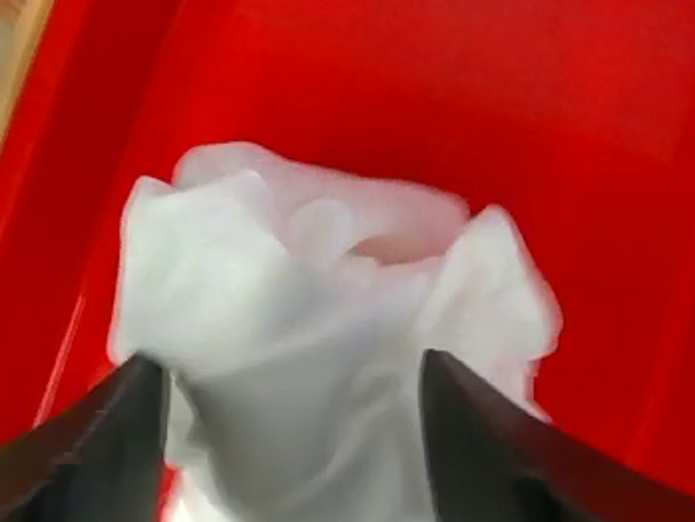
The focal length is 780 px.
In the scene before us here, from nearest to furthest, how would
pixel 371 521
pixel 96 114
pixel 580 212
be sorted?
pixel 371 521
pixel 96 114
pixel 580 212

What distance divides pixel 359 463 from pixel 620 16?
10.83 inches

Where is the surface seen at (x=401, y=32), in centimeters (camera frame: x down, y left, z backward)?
(-10.3, -2.4, -35.6)

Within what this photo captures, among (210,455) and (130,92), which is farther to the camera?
(130,92)

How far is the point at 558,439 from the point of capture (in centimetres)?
10.0

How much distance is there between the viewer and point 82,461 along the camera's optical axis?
0.09 metres

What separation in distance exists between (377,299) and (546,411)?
20.5 centimetres

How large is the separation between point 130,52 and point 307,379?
0.733 ft

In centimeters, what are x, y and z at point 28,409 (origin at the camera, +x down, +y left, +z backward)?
(6.5, 14.0, -33.4)

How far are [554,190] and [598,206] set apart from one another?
0.78 inches

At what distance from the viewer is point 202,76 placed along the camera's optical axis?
0.36 m

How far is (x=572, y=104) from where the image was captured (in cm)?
34.9

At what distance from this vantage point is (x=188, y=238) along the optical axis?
155mm

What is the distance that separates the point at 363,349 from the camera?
0.513 feet

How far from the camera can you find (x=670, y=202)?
1.128 feet

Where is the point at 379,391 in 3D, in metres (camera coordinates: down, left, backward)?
(0.026, -0.006, -0.157)

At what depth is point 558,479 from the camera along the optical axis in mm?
86

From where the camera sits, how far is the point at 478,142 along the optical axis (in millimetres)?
349

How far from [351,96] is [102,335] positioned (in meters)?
0.16

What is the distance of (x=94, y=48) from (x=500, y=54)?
6.91 inches

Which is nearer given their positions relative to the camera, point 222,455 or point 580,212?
point 222,455

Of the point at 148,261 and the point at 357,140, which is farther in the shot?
the point at 357,140

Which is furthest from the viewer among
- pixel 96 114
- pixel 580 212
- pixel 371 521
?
pixel 580 212
